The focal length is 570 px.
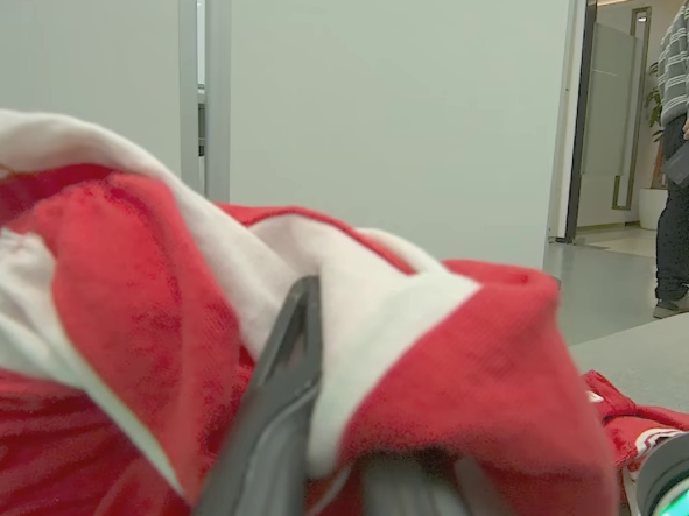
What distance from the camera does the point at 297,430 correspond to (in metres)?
0.071

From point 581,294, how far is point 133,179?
334.1 cm

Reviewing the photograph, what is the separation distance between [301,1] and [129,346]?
95.6 cm

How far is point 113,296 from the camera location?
3.36 inches

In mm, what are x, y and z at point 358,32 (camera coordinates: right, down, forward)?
(25, -402, 1019)

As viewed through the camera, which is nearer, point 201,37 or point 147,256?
point 147,256

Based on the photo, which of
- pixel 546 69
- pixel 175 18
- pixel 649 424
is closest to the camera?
pixel 649 424

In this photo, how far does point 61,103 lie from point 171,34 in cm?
18.9

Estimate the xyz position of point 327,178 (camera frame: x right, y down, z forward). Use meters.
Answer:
(-0.032, -0.143, 1.031)

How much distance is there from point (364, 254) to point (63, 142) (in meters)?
0.057

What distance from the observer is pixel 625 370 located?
83.5 cm

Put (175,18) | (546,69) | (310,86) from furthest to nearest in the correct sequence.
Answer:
(546,69)
(310,86)
(175,18)

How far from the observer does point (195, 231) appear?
9.8cm

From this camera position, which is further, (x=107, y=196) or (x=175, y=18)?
(x=175, y=18)

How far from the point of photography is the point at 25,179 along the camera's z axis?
0.102 m

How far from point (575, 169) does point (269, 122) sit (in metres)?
4.177

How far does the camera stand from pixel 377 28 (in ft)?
3.431

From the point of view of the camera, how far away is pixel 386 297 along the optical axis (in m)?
0.082

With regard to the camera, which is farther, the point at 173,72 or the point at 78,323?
the point at 173,72

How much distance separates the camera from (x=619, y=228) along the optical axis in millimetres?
5128

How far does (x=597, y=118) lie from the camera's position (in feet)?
15.315

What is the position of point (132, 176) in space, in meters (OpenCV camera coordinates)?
(-0.037, -0.014, 0.098)
